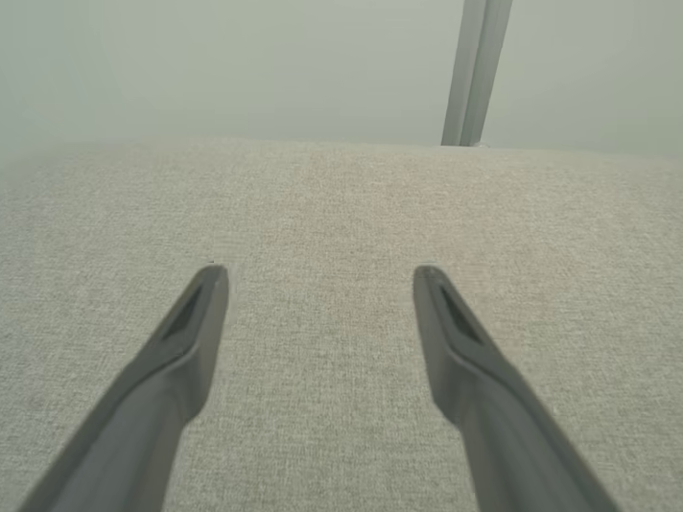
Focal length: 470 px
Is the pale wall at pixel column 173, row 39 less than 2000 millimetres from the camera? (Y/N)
Y
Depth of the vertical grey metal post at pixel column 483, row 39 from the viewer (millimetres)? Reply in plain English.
From where the picture was taken, the vertical grey metal post at pixel column 483, row 39 is about 721 millimetres away.
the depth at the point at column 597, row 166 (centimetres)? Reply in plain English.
Relative to the camera, the point at column 597, row 166 sits at a depth of 43.7 centimetres.
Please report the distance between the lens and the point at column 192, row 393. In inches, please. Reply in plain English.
From the viewpoint of this photo, the point at column 192, row 393 is 3.2 inches away.
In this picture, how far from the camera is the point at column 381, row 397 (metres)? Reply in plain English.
The camera sees the point at column 381, row 397 at a depth of 0.215 metres.
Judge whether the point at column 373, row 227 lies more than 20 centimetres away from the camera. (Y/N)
Y
